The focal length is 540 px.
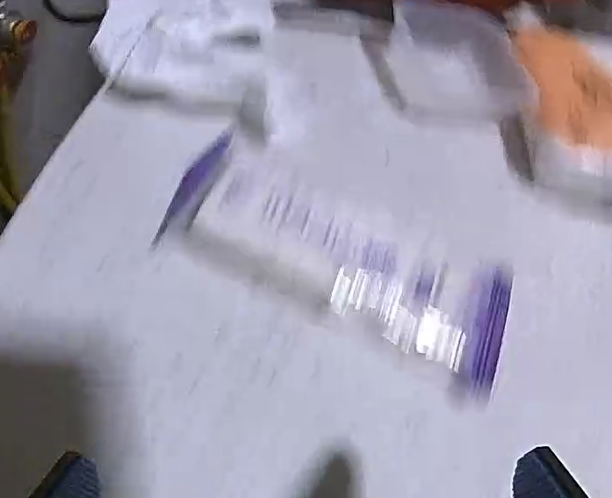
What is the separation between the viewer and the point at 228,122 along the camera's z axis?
223 millimetres

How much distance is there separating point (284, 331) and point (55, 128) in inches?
28.24

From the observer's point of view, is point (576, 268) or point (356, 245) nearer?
point (356, 245)

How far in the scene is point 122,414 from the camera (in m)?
0.149

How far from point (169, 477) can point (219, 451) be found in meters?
0.017

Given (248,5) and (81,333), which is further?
(248,5)

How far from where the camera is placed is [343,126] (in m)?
0.243

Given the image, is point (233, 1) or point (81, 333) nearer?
point (81, 333)

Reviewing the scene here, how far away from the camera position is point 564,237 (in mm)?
255

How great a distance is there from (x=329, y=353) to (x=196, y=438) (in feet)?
0.178

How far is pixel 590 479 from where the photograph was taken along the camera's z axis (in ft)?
0.607

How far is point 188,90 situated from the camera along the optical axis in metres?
0.213

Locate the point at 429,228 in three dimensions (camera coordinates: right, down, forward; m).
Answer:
(0.052, -0.009, 0.226)

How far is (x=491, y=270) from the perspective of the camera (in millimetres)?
224

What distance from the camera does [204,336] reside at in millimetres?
170

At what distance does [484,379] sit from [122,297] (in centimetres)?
13.2

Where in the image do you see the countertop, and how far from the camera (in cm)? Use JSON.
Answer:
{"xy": [217, 443], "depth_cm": 15.3}

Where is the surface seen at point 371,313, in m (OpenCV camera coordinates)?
(0.023, 0.022, 0.185)
